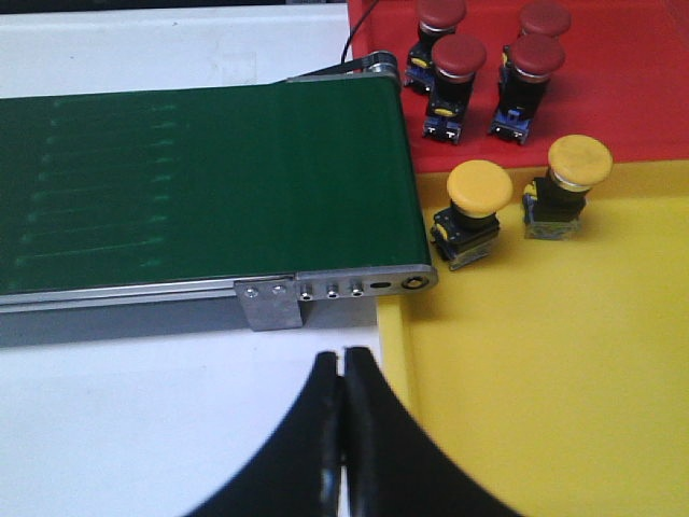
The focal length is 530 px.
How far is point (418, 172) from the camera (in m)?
0.377
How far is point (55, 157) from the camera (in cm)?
33.2
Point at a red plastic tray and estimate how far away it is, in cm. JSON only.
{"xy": [618, 92], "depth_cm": 45.5}
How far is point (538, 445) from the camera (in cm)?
30.9
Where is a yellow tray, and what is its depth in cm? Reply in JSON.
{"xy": [542, 361], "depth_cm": 33.4}
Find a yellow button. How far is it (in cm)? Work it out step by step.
Position in the image: (479, 185)
Opposite edges: (452, 201), (506, 174)
Span in pixels = √((506 - 452)² + (201 - 174)²) = 60 px
True span ≈ 3.6 cm
Distance from the camera = focal length × true span / span in pixels = 530 × 3.6 / 60 = 31.8 cm
